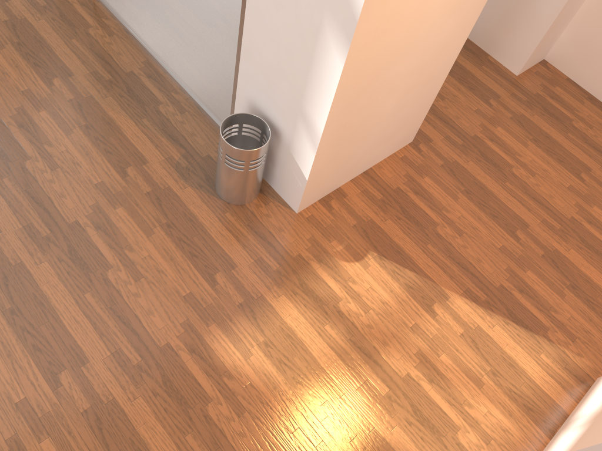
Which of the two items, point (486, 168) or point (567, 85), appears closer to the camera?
point (486, 168)

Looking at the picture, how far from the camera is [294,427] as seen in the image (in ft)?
7.38

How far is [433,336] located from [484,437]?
1.64ft

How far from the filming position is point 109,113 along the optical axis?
9.88 feet

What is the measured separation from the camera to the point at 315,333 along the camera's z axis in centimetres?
251

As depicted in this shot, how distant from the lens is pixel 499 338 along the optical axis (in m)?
2.68

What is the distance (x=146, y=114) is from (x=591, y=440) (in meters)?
2.74

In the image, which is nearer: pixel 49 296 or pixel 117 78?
pixel 49 296

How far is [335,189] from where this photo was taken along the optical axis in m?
3.02

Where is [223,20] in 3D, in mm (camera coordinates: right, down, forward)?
(-375, -997, 2531)

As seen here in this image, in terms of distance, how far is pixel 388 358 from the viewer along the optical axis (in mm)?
2504

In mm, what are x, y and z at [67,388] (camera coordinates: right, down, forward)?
(-969, 678, 2167)

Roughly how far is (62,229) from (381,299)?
5.35 ft

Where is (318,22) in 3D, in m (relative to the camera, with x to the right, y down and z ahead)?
(0.07, -0.79, 2.02)

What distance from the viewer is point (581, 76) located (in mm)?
3994

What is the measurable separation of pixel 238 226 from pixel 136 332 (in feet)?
2.47

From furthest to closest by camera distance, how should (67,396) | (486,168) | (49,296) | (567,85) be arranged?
(567,85), (486,168), (49,296), (67,396)

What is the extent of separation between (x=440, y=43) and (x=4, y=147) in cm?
230

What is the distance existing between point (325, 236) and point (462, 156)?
1.18 meters

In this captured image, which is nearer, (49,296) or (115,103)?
(49,296)

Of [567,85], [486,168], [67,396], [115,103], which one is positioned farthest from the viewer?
[567,85]

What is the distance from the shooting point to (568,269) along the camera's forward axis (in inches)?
119

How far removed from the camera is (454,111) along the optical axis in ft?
11.8
